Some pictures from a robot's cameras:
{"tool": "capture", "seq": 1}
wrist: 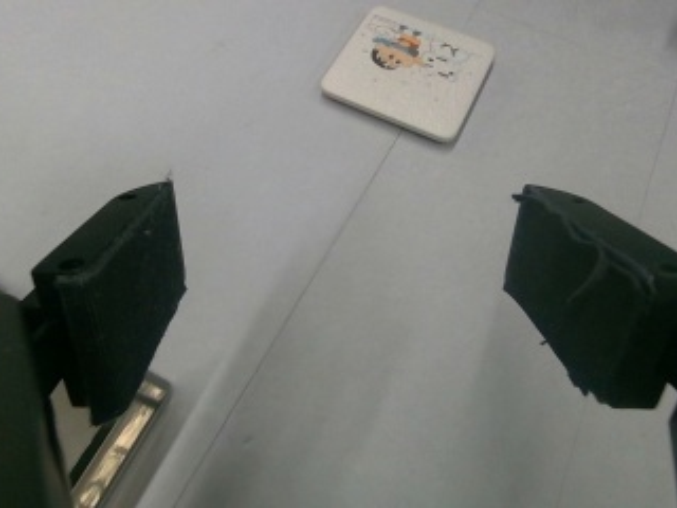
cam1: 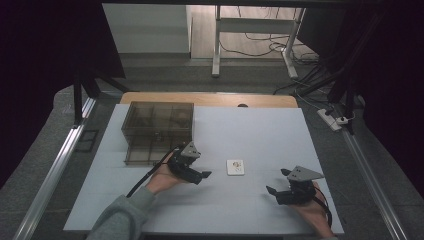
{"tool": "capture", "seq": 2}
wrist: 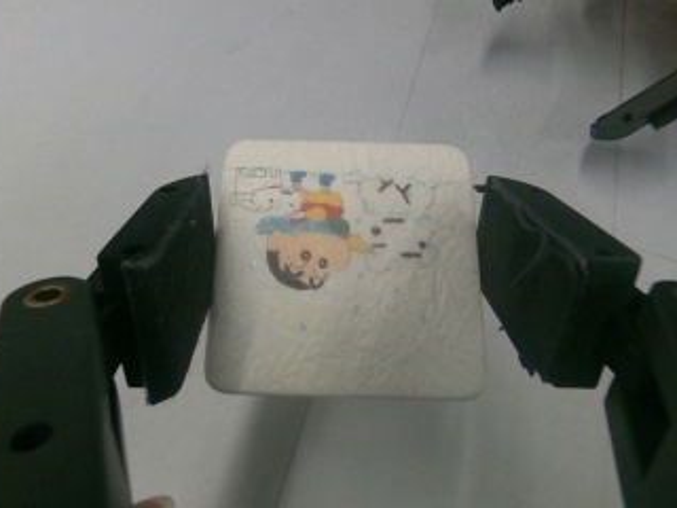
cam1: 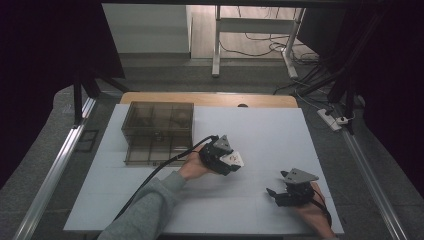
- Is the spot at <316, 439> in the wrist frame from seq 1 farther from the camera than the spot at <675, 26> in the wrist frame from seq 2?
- no
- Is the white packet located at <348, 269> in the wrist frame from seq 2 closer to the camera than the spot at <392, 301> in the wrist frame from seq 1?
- yes
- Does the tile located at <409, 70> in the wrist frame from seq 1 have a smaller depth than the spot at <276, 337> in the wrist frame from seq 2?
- no
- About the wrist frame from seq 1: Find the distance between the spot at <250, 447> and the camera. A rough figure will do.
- 5 in
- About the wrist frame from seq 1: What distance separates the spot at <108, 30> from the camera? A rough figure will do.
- 8 in
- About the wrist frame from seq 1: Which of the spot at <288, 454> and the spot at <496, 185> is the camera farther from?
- the spot at <496, 185>
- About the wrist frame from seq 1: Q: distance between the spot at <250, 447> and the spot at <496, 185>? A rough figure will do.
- 5 in
